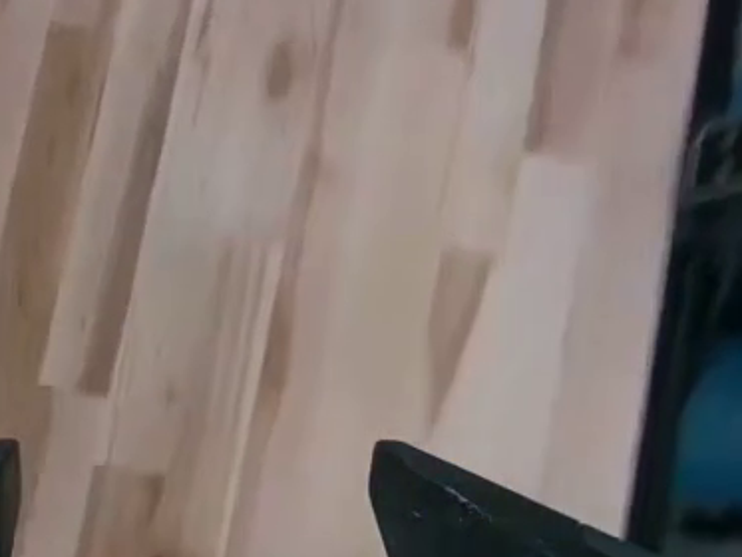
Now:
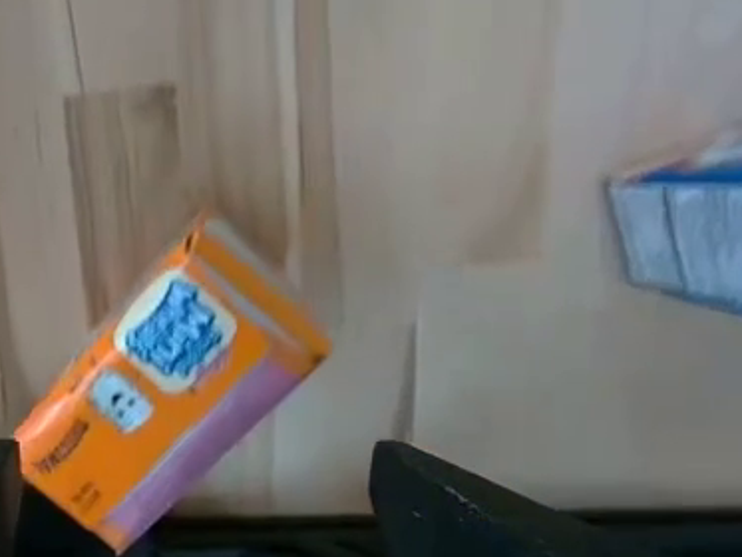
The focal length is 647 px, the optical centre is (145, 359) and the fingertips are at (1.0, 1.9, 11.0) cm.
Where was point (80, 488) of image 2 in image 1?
out of view
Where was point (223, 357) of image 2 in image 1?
out of view
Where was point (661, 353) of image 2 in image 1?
out of view
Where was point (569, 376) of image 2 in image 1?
out of view
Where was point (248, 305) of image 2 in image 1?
out of view
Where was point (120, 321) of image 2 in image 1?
out of view
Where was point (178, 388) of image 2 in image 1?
out of view
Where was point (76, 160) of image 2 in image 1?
[91, 503]
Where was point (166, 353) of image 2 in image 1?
out of view
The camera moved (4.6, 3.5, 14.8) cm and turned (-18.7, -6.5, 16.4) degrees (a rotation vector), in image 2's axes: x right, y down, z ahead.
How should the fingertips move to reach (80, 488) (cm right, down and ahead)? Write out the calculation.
Same point in image 1: out of view, so can't triangulate
Depth: about 15.0 cm
Right of the camera = (x - centre x) * depth / focal length = (80 - 145) * 15.0 / 647 = -1.5 cm
Down from the camera = (y - centre y) * depth / focal length = (488 - 359) * 15.0 / 647 = 3.0 cm
From the fingertips = (right, down, depth) - fingertips = (-1.5, 3.0, 15.0) - (1.0, 1.9, 11.0) = (-2.5, 1.1, 4.0) cm
Would the fingertips close on that exact spot? no
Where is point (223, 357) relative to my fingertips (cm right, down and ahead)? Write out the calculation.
Same point in image 1: out of view, so can't triangulate
Depth: about 13.9 cm
Right of the camera = (x - centre x) * depth / focal length = (223 - 145) * 13.9 / 647 = 1.7 cm
Down from the camera = (y - centre y) * depth / focal length = (357 - 359) * 13.9 / 647 = 0.0 cm
From the fingertips = (right, down, depth) - fingertips = (1.7, 0.0, 13.9) - (1.0, 1.9, 11.0) = (0.7, -1.9, 2.9) cm
Would the fingertips close on that exact spot? no
